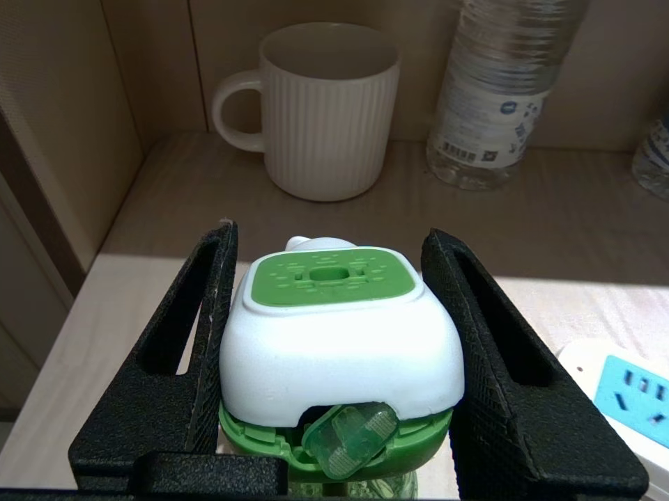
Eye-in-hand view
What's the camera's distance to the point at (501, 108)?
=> Roughly 306 mm.
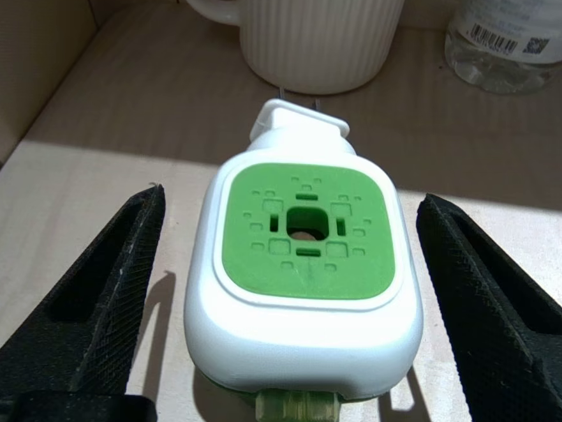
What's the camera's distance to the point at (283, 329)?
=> Roughly 78 mm.
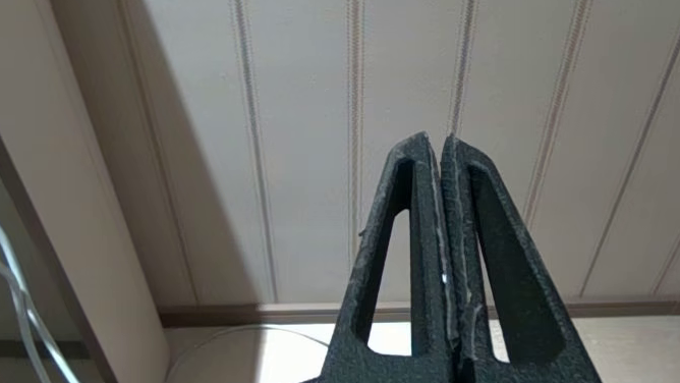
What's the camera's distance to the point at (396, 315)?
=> Roughly 1193 mm.
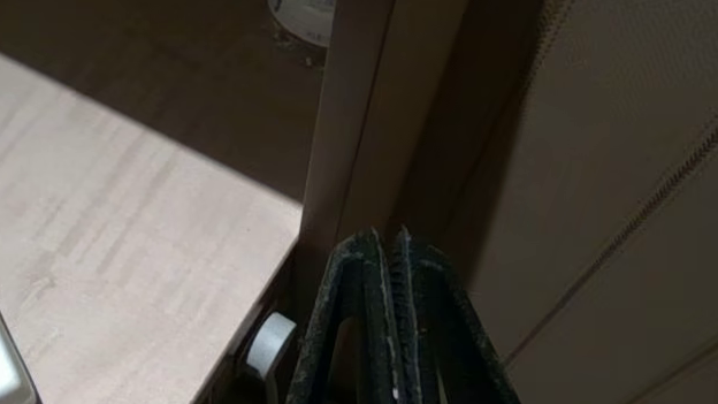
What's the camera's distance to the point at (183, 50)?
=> Roughly 422 mm.
